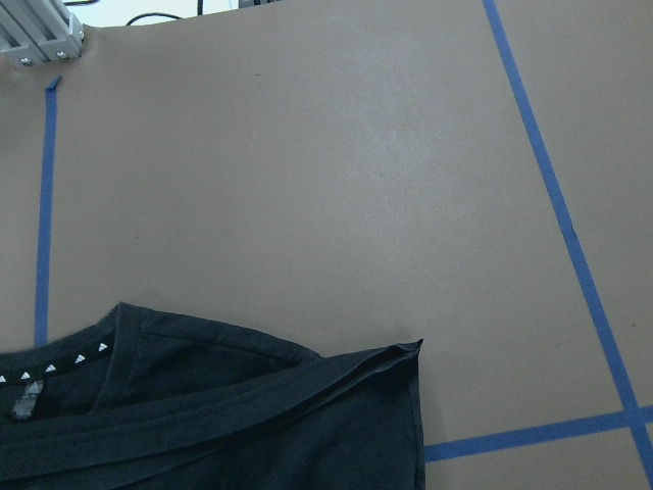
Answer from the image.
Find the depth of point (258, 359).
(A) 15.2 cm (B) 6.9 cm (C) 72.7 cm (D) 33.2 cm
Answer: (D)
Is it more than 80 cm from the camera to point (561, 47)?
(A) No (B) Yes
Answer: (A)
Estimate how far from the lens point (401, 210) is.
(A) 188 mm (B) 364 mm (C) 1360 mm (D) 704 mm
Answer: (B)
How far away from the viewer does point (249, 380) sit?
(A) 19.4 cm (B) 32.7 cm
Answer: (B)
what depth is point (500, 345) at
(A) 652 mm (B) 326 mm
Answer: (B)
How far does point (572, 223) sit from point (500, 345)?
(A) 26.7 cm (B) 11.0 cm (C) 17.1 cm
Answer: (B)
